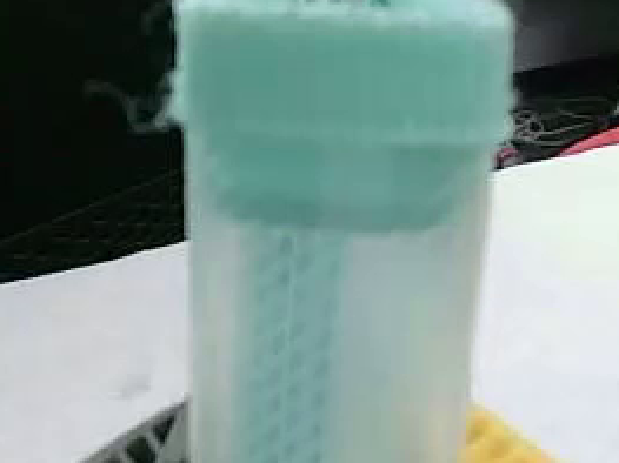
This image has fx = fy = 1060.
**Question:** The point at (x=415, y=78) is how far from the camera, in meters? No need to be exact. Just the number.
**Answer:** 0.09

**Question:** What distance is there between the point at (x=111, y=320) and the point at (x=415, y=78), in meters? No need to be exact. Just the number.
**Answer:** 0.42

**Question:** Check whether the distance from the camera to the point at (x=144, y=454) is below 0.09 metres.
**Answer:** no

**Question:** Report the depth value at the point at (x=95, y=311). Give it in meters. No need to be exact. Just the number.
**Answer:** 0.51

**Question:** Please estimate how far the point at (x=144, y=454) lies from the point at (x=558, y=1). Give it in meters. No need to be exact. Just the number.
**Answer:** 2.77

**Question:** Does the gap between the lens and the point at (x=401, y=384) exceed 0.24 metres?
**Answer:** no

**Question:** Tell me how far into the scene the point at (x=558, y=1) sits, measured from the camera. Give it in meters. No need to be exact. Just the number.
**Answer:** 2.75

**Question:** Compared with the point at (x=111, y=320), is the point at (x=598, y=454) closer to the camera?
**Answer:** yes

